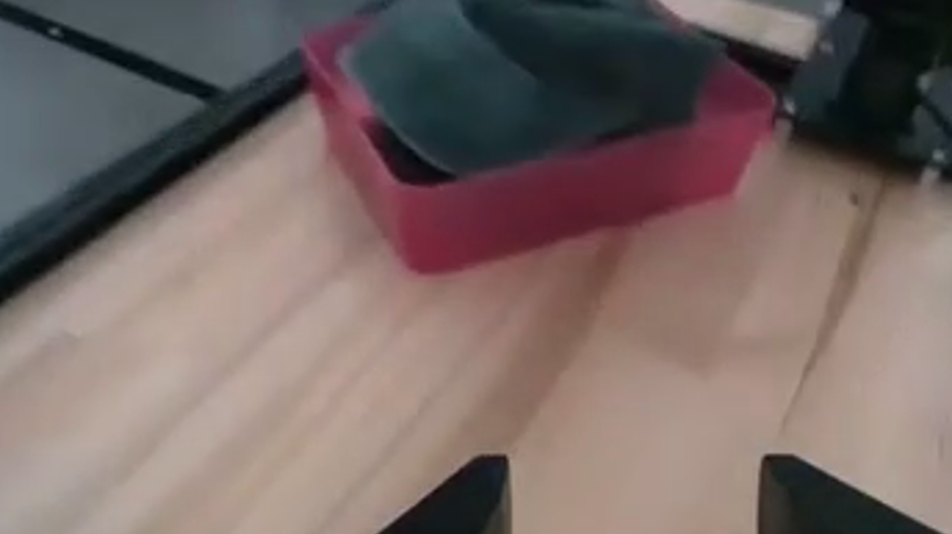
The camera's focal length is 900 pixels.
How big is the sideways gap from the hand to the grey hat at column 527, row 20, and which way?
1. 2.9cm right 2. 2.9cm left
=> 2. 2.9cm left
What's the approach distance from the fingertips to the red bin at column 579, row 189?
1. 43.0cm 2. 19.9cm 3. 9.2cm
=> 1. 43.0cm
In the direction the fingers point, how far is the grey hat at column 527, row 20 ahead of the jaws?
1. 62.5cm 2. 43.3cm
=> 2. 43.3cm
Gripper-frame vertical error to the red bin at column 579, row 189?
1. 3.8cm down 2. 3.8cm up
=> 1. 3.8cm down
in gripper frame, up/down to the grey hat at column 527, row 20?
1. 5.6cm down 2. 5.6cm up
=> 2. 5.6cm up
